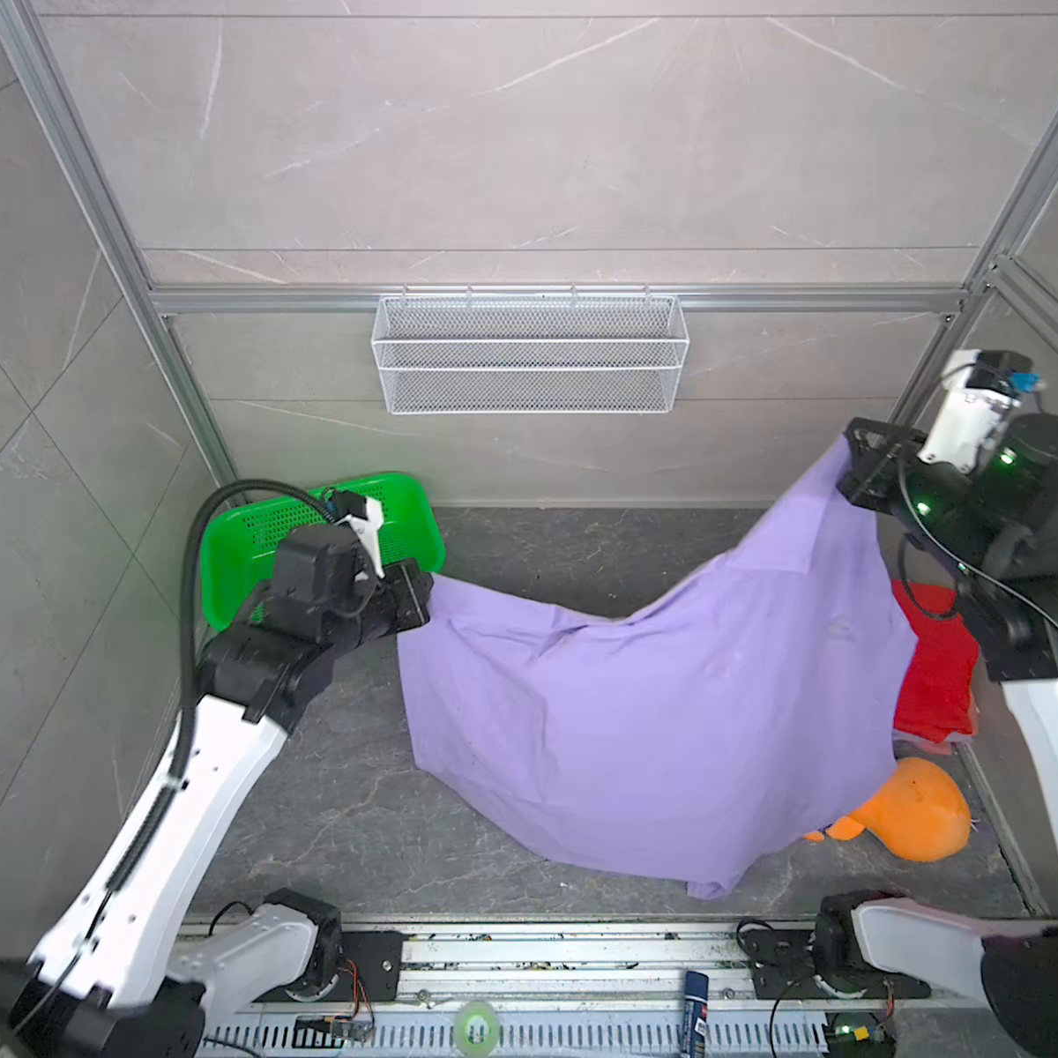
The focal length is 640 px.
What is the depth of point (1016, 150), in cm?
80.6
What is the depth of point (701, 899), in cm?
79.3
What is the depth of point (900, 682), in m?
0.686
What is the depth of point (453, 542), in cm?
119.7
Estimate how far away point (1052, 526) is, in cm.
40.7
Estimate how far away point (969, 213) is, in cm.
86.5
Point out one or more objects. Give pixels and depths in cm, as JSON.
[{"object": "white wire mesh shelf", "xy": [419, 363], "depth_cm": 89.7}]
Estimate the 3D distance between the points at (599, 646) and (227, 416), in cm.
80.3
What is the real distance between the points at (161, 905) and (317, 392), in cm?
84.5
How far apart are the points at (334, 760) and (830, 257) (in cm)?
100.2
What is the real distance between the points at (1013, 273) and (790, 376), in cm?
29.9
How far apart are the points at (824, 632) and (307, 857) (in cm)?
69.4
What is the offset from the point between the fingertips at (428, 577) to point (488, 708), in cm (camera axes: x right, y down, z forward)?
6.7, 15.1, 2.3
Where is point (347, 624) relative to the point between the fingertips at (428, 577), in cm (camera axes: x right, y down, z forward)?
-4.6, 3.7, -16.0
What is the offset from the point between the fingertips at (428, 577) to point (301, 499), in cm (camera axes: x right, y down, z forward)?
-9.4, -7.4, -14.1
